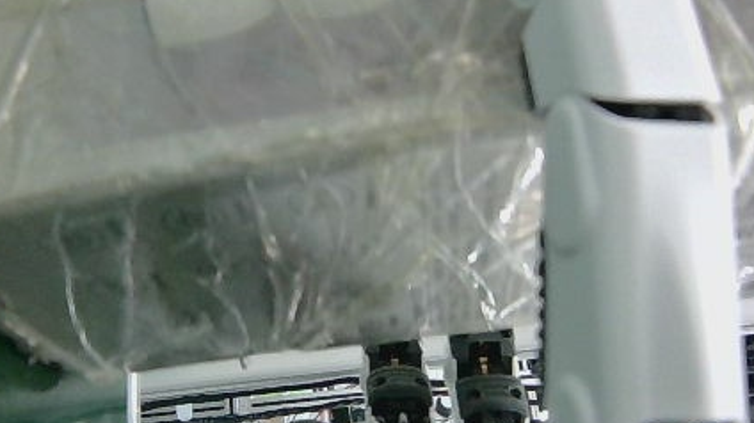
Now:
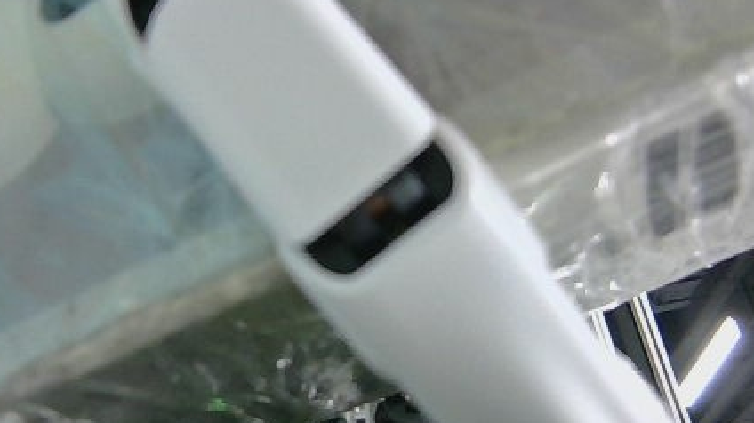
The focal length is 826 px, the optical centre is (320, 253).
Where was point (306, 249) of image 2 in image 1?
moved
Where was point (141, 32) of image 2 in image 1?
moved
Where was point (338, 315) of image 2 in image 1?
moved
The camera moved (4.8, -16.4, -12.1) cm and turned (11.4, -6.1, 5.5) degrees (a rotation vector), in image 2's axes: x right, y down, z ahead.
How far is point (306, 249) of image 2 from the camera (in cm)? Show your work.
Match in image 1: it moved, so can't triangulate
Depth by eye ≈ 8.1 cm
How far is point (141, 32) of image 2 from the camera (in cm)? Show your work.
Match in image 1: it moved, so can't triangulate
Depth by eye ≈ 8.5 cm
